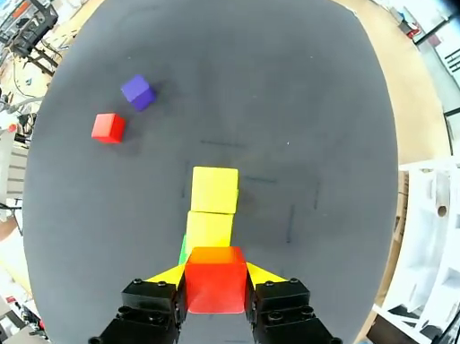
Does nudging the yellow cube located at x=215, y=184 toward the left edge of the picture mean closing in on the red cube located at x=108, y=127 sideways?
yes
Which half of the photo should I crop off to remove the purple cube located at x=136, y=90, left or right?
left
If the arm picks up the purple cube located at x=136, y=90 and sets it down on the yellow cube located at x=215, y=184, is its sideways motion in the image rightward?
yes
